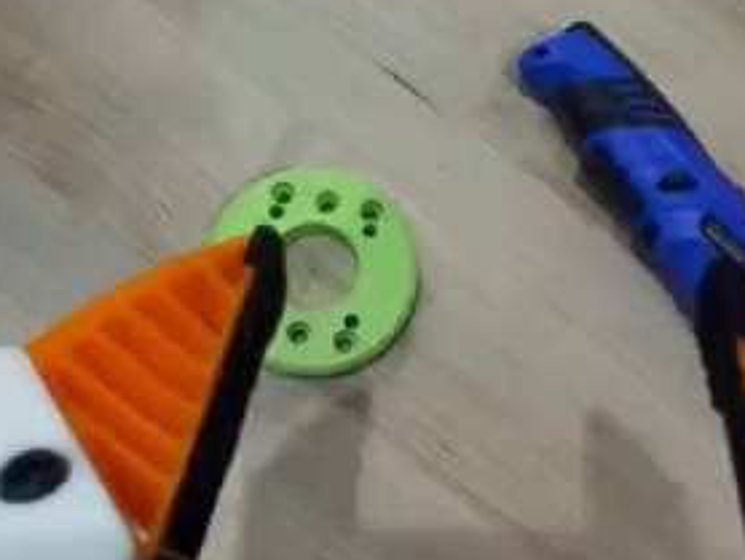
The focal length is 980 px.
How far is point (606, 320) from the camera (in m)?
0.44
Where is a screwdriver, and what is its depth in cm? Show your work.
Location: (644, 180)
Edge pixels: (610, 205), (697, 143)
Span in the image = √((697 − 610)² + (205 − 143)²) = 107 px
Physical span ≈ 4.7 cm
Distance = focal length × physical span / span in the image = 980 × 4.7 / 107 = 43.0 cm
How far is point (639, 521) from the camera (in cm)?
42.1
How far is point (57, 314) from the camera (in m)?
0.41
